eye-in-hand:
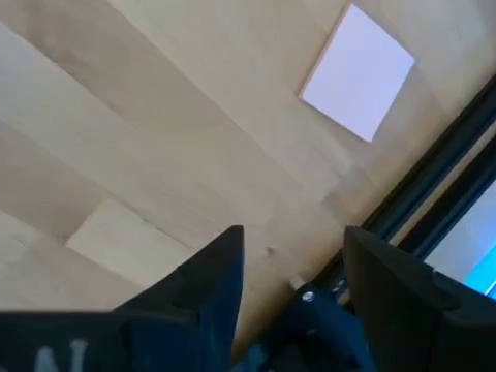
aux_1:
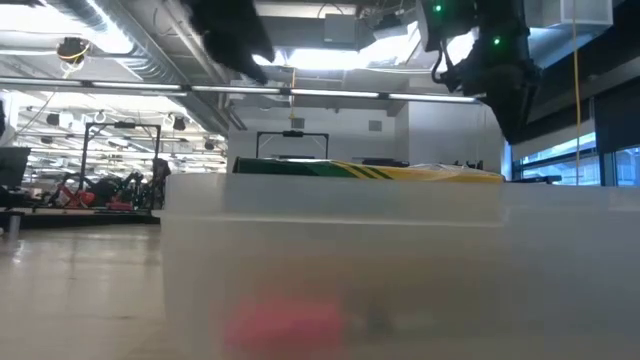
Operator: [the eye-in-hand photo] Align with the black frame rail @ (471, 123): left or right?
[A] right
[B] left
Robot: A
